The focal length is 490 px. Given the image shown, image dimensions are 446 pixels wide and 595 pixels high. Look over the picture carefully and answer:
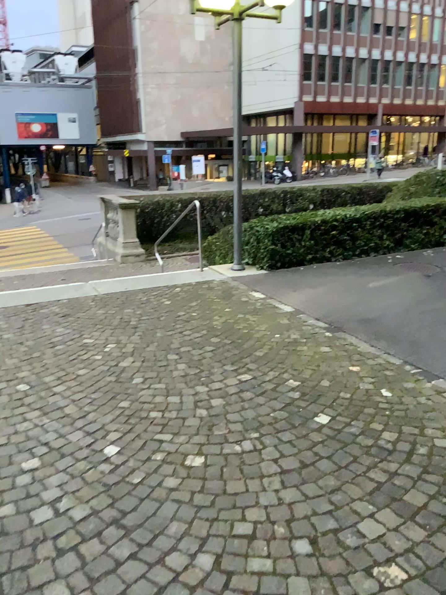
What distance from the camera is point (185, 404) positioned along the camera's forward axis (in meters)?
3.12

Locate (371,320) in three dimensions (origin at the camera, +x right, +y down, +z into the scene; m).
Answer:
(1.40, 0.28, 4.62)

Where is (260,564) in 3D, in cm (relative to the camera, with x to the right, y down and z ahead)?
(14, 103, 186)

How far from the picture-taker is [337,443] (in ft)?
8.68

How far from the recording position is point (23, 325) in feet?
15.2

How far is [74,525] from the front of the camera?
6.88 feet

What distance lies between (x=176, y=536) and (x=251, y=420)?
98cm

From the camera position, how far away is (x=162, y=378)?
138 inches

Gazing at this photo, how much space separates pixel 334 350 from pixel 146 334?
1628 mm

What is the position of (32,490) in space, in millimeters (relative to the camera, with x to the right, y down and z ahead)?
(-892, 939, 2324)

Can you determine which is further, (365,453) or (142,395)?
(142,395)

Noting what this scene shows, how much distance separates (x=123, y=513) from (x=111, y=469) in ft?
1.13

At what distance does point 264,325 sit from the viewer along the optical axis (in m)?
4.55

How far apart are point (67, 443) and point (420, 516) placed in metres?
1.80

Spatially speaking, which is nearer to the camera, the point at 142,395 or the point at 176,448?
the point at 176,448

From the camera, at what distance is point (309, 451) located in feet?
8.49

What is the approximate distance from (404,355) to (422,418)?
1023 millimetres

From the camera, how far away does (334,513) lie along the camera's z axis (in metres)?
2.13

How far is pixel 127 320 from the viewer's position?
15.5ft

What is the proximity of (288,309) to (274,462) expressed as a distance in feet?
8.59
